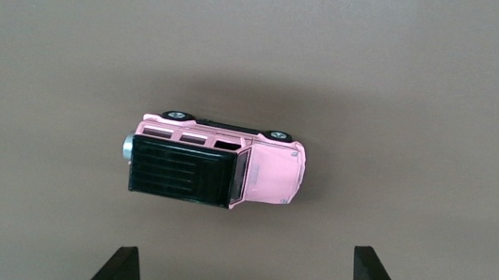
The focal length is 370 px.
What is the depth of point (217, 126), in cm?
28.2
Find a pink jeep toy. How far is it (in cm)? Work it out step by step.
Location: (186, 159)
Opposite edges: (123, 145), (301, 177)
Apparent size = sqrt((301 - 123)^2 + (177 - 145)^2) = 181 px
Actual size ≈ 13.0 cm
Depth = focal length * actual size / apparent size = 370 * 13.0 / 181 = 26.6 cm
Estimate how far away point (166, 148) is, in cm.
24.3
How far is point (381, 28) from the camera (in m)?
0.27
